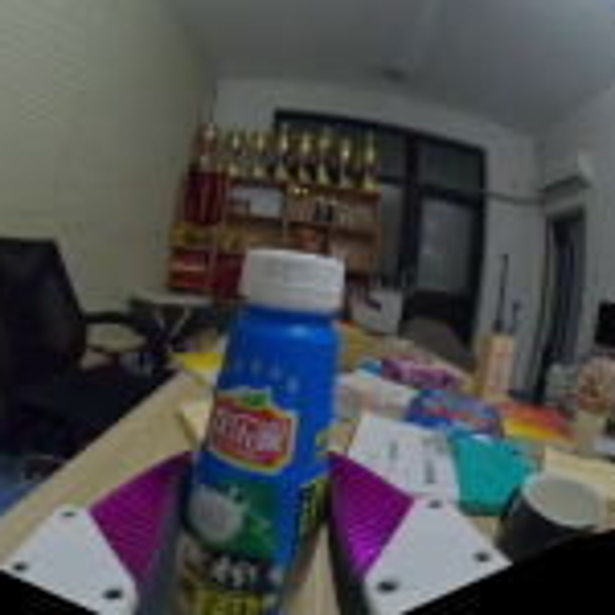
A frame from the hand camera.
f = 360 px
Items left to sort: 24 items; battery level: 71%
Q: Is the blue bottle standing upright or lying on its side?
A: The blue bottle is upright.
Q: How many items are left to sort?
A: There are 24 items left to sort.
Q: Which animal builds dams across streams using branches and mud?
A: The beaver builds dams from branches and mud.
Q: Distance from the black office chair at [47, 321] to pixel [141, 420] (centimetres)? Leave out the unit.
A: 101.6
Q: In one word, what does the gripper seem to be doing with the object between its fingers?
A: Grasping
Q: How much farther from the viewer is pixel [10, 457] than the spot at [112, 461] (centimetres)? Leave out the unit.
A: 74.8
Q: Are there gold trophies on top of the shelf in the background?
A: Yes, a row of gold trophies stands on top of the shelf.
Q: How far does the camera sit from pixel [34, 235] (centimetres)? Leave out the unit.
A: 133.0
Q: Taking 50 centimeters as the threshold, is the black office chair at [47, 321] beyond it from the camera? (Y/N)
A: Y
